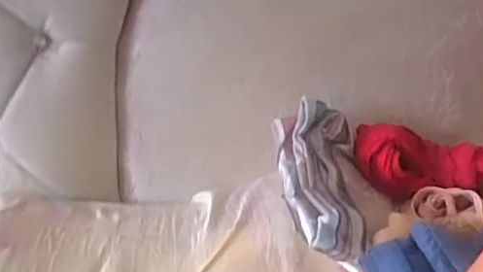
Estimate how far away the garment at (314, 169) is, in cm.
68.1
